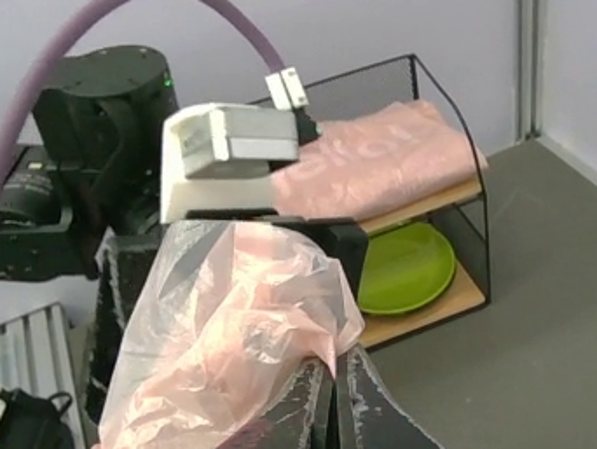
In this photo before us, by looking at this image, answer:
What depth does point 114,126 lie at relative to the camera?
0.355 metres

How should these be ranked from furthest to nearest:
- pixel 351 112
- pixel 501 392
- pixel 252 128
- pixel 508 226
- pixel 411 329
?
pixel 351 112 → pixel 508 226 → pixel 411 329 → pixel 501 392 → pixel 252 128

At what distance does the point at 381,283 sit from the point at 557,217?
26.3cm

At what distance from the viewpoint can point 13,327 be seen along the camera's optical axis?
0.906m

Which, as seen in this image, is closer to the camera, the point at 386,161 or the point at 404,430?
the point at 404,430

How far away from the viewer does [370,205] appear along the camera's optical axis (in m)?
0.642

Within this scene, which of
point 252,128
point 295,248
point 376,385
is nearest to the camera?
point 376,385

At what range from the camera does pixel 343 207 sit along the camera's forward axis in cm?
63.9

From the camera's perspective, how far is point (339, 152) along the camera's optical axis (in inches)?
27.15

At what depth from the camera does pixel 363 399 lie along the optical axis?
106mm

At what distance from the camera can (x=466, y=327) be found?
0.750m

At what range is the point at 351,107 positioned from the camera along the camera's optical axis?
3.054 ft

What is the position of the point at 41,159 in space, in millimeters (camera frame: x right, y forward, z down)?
(-147, 408, -37)

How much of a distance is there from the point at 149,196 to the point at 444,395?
0.427 metres

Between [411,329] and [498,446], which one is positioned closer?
[498,446]

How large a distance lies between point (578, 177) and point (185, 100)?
0.530 m

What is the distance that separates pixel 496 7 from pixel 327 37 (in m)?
0.248

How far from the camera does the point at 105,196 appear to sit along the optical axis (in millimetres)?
382

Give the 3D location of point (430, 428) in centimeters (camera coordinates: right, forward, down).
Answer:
(13.1, 66.0, 20.3)

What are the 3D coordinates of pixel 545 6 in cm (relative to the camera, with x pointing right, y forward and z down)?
(33.4, 91.3, -29.4)

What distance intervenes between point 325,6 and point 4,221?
1.815 ft

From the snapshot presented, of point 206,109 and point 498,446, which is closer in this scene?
point 206,109

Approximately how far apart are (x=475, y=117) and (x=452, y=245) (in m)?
0.285
